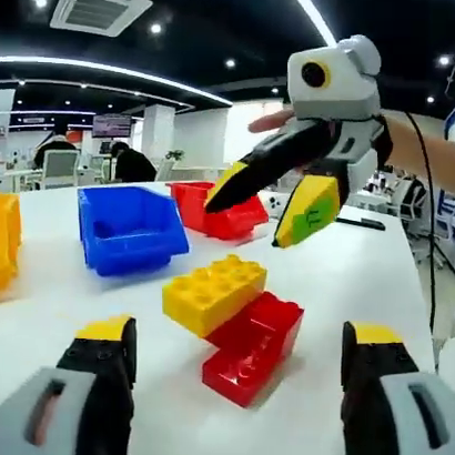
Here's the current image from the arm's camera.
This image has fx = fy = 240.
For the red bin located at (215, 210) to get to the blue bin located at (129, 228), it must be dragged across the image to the left.
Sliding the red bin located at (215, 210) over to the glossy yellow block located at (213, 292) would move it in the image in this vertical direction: down.
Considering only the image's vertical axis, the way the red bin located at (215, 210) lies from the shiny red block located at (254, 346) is up.
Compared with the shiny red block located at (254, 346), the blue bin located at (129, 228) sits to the left in the photo.
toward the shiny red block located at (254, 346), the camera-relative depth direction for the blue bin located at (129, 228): closer
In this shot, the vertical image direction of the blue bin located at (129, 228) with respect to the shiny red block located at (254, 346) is up.
